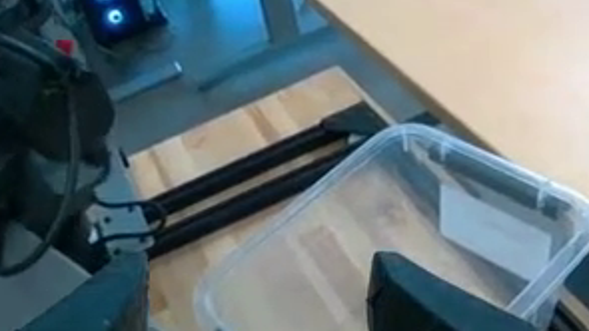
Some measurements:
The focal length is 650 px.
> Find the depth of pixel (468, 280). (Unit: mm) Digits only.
631
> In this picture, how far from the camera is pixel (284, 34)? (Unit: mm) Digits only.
2449
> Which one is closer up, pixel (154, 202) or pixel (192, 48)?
pixel (154, 202)
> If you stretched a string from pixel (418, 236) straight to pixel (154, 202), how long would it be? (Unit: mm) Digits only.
299
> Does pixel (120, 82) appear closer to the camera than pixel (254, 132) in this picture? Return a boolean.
False
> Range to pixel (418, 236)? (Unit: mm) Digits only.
679
